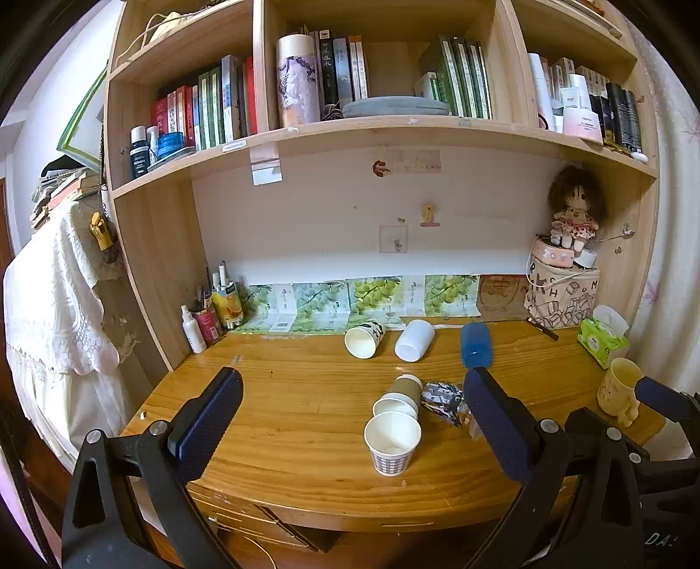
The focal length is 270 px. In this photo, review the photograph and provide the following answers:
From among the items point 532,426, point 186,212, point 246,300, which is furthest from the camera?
point 246,300

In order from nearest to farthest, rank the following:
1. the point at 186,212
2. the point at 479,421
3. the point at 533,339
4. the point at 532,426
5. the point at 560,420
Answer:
1. the point at 532,426
2. the point at 479,421
3. the point at 560,420
4. the point at 533,339
5. the point at 186,212

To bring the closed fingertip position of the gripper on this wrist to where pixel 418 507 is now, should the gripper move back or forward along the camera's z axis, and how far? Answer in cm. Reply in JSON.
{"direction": "forward", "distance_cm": 13.2}

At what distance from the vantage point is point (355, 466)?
338 millimetres

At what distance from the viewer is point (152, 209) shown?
48.7 centimetres

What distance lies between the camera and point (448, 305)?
2.357ft

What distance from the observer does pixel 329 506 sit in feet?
0.91

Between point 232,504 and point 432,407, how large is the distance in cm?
37.3

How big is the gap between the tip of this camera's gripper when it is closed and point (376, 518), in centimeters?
29.2

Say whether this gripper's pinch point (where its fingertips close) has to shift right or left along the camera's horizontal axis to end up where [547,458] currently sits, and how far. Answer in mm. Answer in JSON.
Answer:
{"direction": "right", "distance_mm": 54}

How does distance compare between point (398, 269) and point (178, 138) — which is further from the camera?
point (398, 269)

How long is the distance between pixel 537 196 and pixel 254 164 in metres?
0.75

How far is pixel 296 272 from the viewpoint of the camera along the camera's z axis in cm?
72.4

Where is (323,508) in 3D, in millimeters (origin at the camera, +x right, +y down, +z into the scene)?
(-36, 289, 275)

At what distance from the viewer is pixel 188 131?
0.44 m

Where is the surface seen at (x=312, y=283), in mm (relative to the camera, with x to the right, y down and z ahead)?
(-103, -26, 733)

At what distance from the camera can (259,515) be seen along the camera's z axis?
35.3 centimetres

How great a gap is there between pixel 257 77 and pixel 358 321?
0.60 meters

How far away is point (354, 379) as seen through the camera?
1.686ft

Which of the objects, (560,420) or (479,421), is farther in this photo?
(560,420)

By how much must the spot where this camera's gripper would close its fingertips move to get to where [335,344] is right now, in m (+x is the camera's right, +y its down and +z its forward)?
(-0.035, 0.086, 0.497)

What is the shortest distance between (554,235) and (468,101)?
0.41m

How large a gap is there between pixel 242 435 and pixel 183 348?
0.34m

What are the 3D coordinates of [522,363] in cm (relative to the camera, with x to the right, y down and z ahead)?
(37.1, 15.3, 48.0)

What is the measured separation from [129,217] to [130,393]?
1.391 feet

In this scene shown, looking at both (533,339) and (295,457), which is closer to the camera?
(295,457)

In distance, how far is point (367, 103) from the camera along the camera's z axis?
1.028 ft
